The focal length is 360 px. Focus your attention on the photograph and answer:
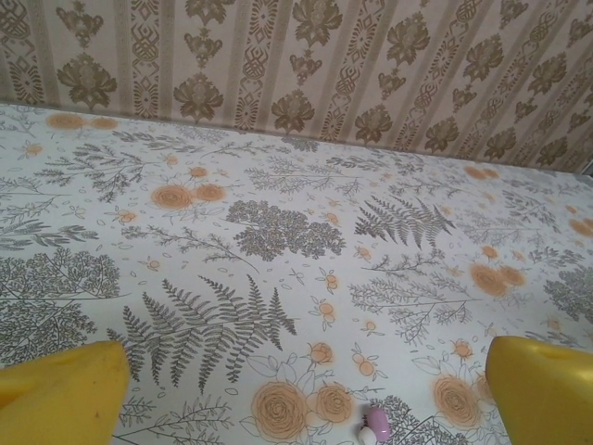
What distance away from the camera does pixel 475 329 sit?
1.165 ft

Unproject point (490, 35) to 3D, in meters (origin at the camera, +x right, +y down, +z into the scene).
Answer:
(0.290, -0.284, 0.542)

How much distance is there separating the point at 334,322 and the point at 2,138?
39.8 centimetres

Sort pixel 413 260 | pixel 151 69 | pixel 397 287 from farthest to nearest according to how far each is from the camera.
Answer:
pixel 151 69, pixel 413 260, pixel 397 287

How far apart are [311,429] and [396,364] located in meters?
0.094

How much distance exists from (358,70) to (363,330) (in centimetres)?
39.1

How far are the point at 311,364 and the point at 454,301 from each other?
18.0 centimetres

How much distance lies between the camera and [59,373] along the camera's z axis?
0.235ft

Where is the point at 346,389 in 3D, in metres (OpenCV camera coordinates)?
(0.036, 0.128, 0.276)

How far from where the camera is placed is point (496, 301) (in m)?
0.393

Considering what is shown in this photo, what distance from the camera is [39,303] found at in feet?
0.866

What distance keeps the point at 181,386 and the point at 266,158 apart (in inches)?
12.42

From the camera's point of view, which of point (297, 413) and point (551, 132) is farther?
point (551, 132)

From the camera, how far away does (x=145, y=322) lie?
0.901ft

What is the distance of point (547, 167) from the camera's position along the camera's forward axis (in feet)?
2.527

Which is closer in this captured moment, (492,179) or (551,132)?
(492,179)

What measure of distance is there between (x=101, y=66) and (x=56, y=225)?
0.838 ft

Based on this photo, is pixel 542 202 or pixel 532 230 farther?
pixel 542 202

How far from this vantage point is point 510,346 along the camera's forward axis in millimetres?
82

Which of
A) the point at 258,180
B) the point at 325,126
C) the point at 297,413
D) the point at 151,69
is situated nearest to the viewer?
the point at 297,413

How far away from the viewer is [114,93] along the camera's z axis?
49.0 centimetres

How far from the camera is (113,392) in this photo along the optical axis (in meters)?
0.087

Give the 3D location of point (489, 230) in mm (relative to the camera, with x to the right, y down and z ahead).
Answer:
(263, 10, 498)
